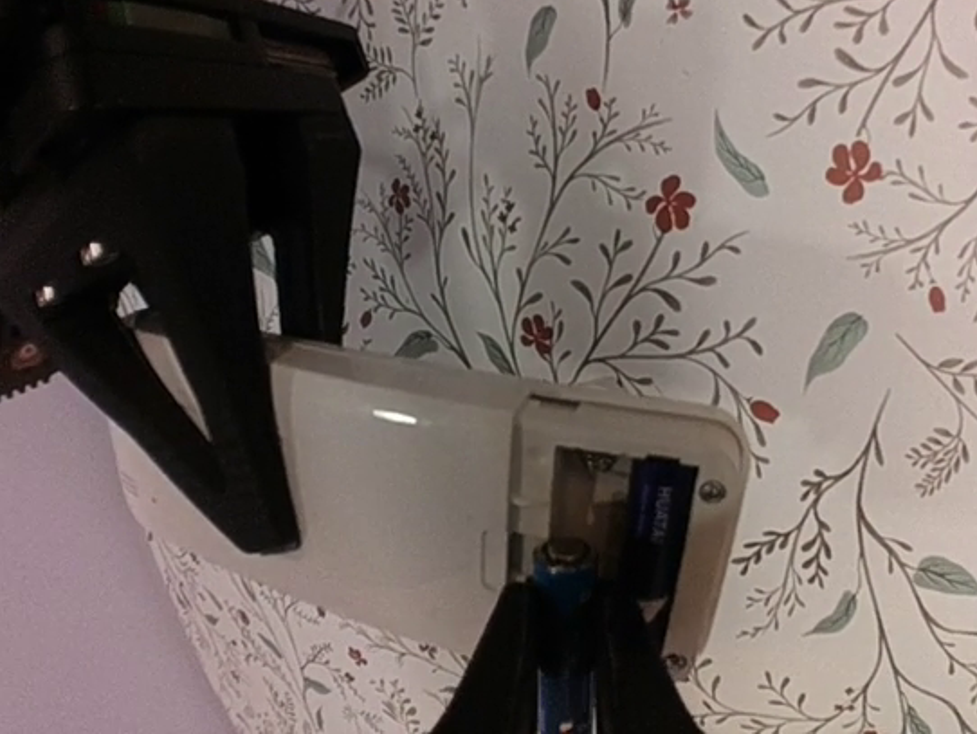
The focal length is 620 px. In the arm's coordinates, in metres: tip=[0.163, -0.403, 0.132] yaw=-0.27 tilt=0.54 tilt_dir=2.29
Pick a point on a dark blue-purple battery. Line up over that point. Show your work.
Dark blue-purple battery: pixel (563, 561)
Where the gripper would land: (566, 610)
Offset right in the picture ≈ 0.003 m
Offset up in the picture ≈ 0.013 m
Picture right, in the arm's axes = (cos(yaw), sin(yaw)) = (cos(-0.27), sin(-0.27)) = (0.964, -0.267)
Picture up, in the arm's axes = (-sin(yaw), cos(yaw)) = (0.267, 0.964)
Move = offset right × picture right + offset up × picture up = 0.003 × (0.964, -0.267) + 0.013 × (0.267, 0.964) = (0.006, 0.012) m
New position = tip + move = (0.163, -0.403) + (0.006, 0.012) = (0.169, -0.391) m
Length of the move = √(0.006² + 0.012²) = 0.013 m
Lined up to begin with (within 0.02 m)? 0.013 < 0.02, so yes
